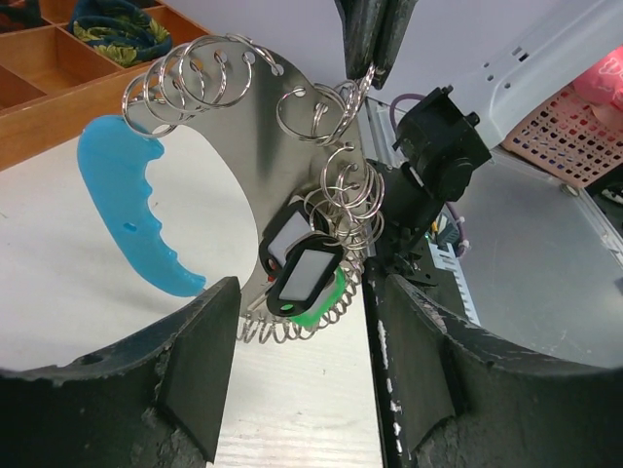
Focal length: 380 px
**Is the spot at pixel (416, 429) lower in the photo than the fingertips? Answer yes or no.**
Yes.

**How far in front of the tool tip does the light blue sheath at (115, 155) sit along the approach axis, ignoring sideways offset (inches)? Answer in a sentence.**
For the fingertips to be even with the light blue sheath at (115, 155), the arm must advance 1.5 in.

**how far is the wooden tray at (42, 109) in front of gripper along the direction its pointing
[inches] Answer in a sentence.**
In the pointing direction, the distance still to close between the jaws and the wooden tray at (42, 109) is 7.5 in.

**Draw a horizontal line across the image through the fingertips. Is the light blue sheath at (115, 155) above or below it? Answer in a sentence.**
The light blue sheath at (115, 155) appears above the fingertips in the image.

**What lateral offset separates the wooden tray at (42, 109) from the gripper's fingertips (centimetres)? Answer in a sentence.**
The left/right displacement of the wooden tray at (42, 109) relative to the tool tip is 21.8 cm to the left.

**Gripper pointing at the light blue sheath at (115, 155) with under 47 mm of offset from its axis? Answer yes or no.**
no

